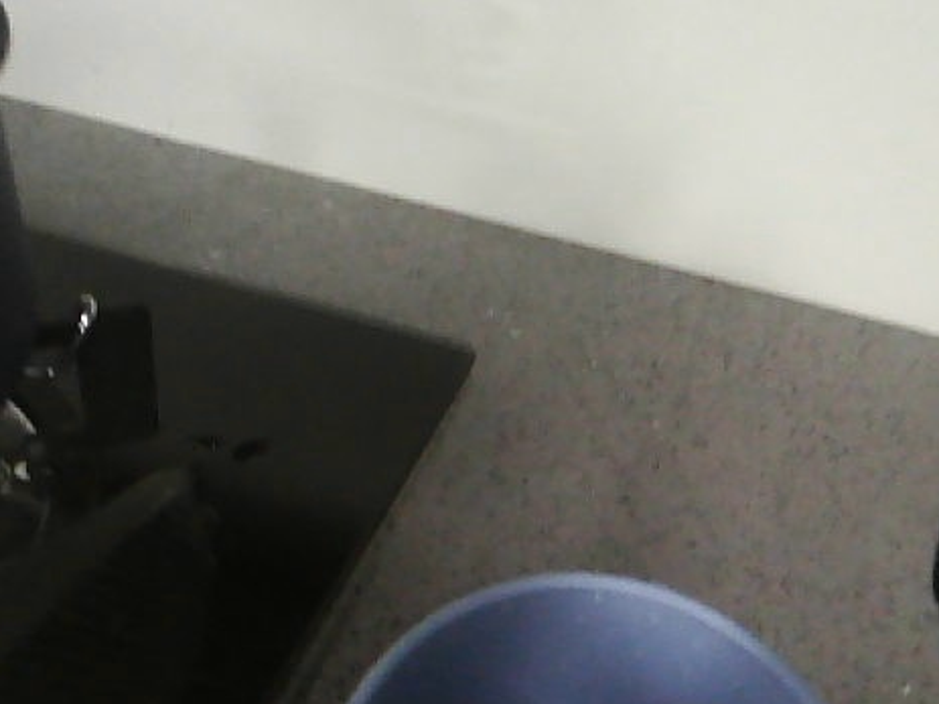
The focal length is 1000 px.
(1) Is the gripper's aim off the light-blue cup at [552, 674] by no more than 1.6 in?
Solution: No.
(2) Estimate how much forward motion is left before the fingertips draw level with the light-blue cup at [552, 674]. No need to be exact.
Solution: 2 in or so.
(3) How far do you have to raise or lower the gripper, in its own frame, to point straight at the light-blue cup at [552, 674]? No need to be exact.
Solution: It's 3 in down.
